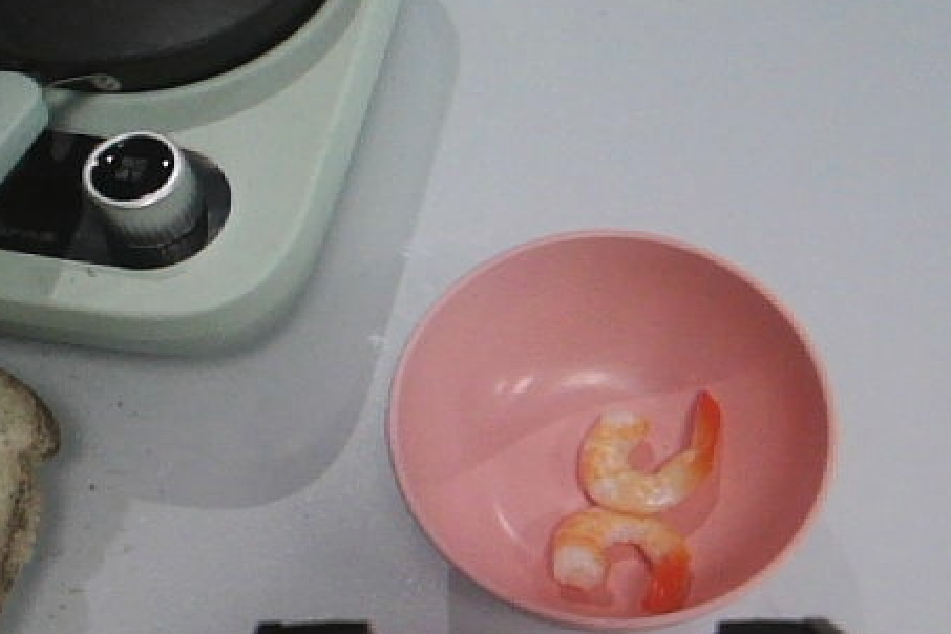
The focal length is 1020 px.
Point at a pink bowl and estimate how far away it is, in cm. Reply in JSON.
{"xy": [580, 324], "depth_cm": 35.6}
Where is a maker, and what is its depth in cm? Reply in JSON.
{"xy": [110, 129], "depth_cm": 36.6}
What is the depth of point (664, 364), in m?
0.360
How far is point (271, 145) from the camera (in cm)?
36.2
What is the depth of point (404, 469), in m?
0.300
